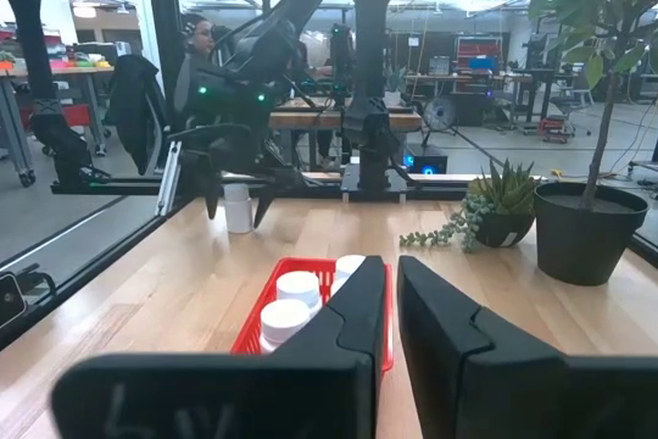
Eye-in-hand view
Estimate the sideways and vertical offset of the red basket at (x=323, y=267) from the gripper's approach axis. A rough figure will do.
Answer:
38 millimetres left and 130 millimetres down
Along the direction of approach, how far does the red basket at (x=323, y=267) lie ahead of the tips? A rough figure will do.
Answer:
261 millimetres
